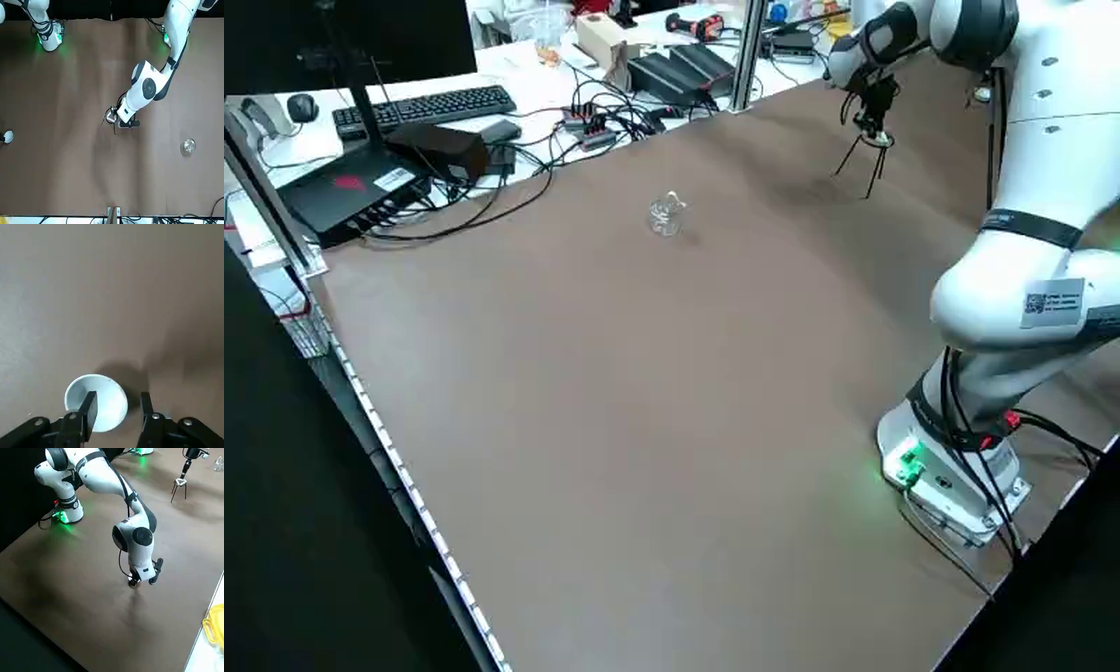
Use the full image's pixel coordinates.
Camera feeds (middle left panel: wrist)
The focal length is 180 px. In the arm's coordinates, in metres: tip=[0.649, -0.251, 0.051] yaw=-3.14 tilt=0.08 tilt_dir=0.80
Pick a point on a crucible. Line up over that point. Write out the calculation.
Crucible: pixel (111, 404)
Spot straight below the gripper: (122, 387)
Error right in the picture ≈ -0.013 m
Error up in the picture ≈ -0.022 m
Picture right, in the arm's axes = (cos(yaw), sin(yaw)) = (cos(-3.14), sin(-3.14)) = (-1.000, -0.002)
Picture up, in the arm's axes = (-sin(yaw), cos(yaw)) = (0.002, -1.000)
Move = error right * picture right + error up * picture up = -0.013 * (-1.000, -0.002) + (-0.022) * (0.002, -1.000) = (0.013, 0.022) m
Goal = tip + move = (0.649, -0.251) + (0.013, 0.022) = (0.662, -0.229) m
Distance to move = sqrt(0.013^2 + 0.022^2) = 0.026 m
Lined up before the move (within 0.02 m)? 0.026 >= 0.02, so no
